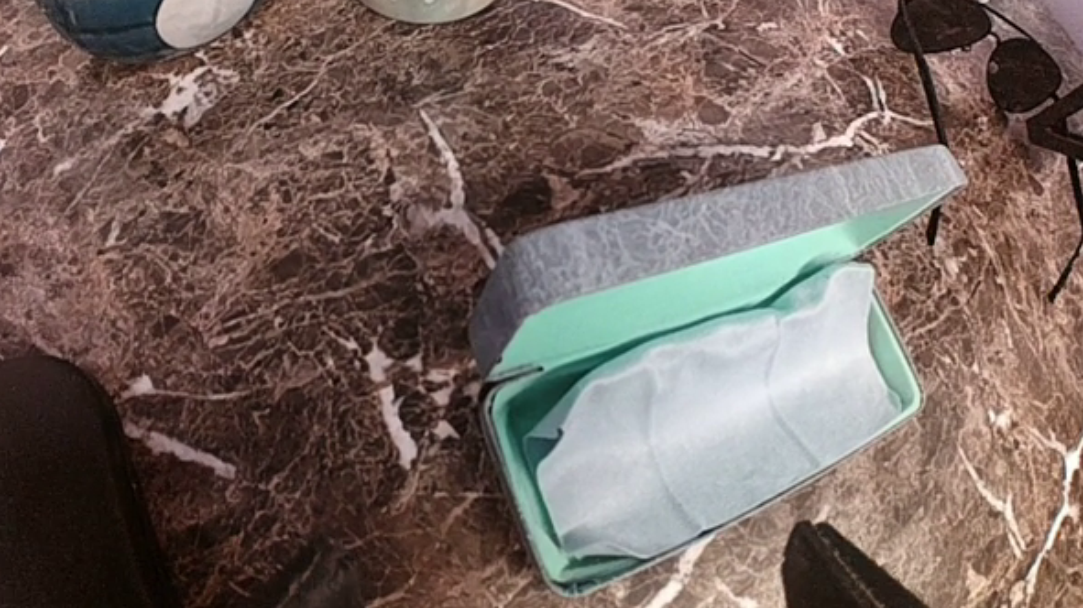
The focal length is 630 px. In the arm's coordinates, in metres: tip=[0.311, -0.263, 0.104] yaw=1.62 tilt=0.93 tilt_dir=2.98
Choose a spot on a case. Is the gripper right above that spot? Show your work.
Case: at (583, 290)
Spot straight below the gripper: (491, 553)
Offset right in the picture ~ 0.004 m
Offset up in the picture ~ 0.052 m
Picture right, in the arm's axes = (cos(yaw), sin(yaw)) = (cos(1.62), sin(1.62)) = (-0.049, 0.999)
Picture up, in the arm's axes = (-sin(yaw), cos(yaw)) = (-0.999, -0.049)
Move = offset right * picture right + offset up * picture up = 0.004 * (-0.049, 0.999) + 0.052 * (-0.999, -0.049) = (-0.052, 0.001) m
Goal = tip + move = (0.311, -0.263) + (-0.052, 0.001) = (0.259, -0.262) m
Distance to move = sqrt((-0.052)**2 + 0.001**2) = 0.052 m
Lined up (within 0.02 m)? 0.052 >= 0.02, so no
